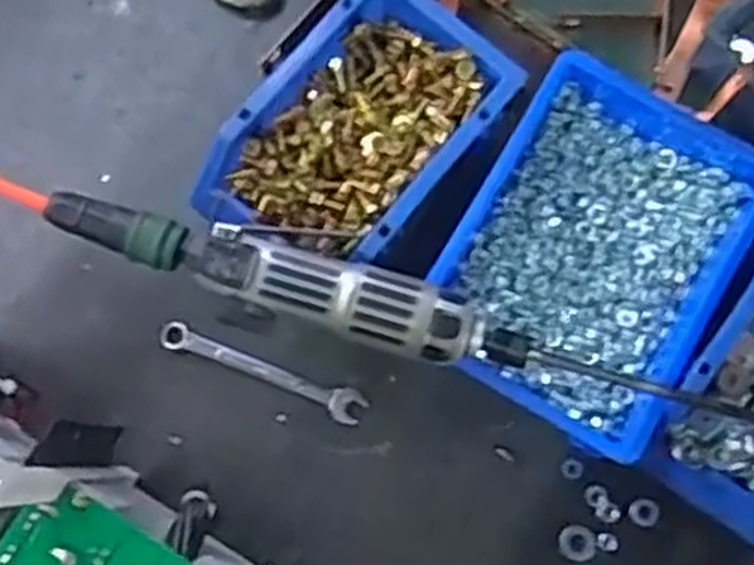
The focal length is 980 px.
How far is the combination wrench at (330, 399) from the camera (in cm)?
59.1
